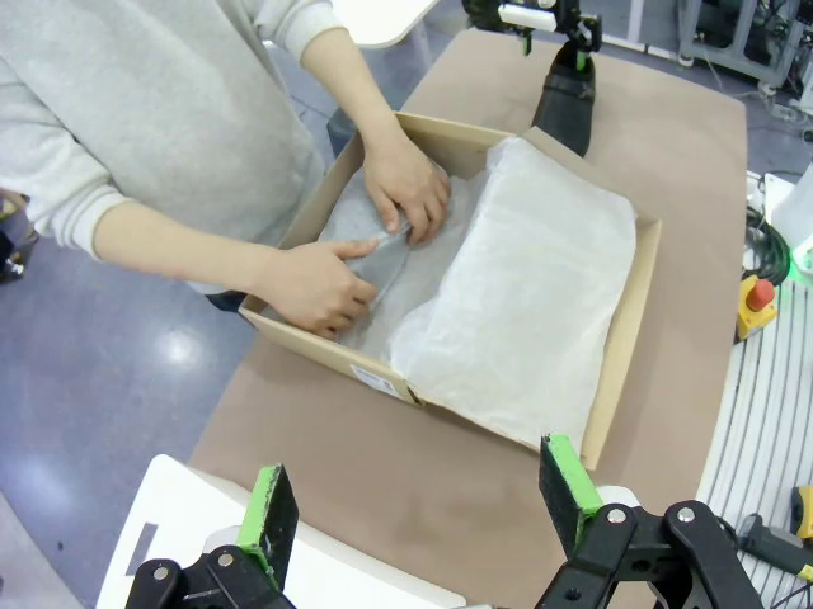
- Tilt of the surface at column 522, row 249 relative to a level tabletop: 33°
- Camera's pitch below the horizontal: 63°
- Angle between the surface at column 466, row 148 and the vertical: 1°
